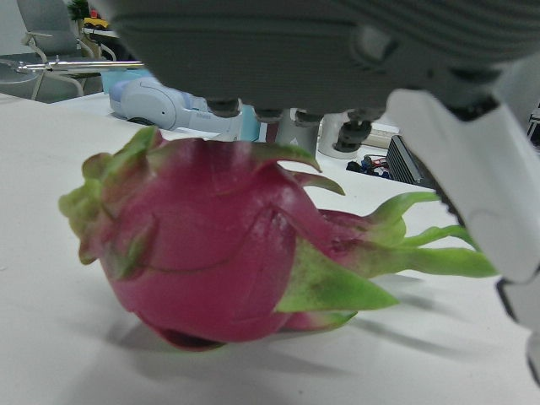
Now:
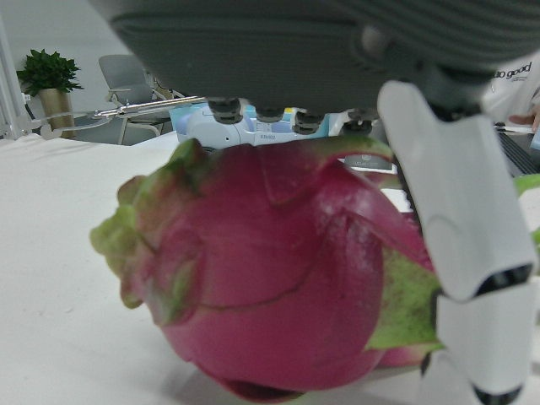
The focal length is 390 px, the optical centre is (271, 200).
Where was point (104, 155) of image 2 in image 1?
[29, 113]
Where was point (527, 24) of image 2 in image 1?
on the gripper
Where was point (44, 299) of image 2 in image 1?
out of view
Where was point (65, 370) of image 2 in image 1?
[4, 322]
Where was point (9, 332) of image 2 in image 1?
out of view
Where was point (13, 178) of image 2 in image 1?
out of view
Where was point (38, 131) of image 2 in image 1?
out of view
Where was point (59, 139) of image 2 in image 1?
out of view
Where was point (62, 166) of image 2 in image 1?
out of view
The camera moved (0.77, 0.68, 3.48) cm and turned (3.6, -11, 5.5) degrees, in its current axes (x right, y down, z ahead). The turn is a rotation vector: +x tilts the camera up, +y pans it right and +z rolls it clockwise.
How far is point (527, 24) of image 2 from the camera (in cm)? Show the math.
Match in image 1: it moves with the camera, so can't triangulate
Estimated depth ≈ 5.9 cm
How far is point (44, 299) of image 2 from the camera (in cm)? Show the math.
Match in image 1: out of view, so can't triangulate
Estimated depth ≈ 24.4 cm
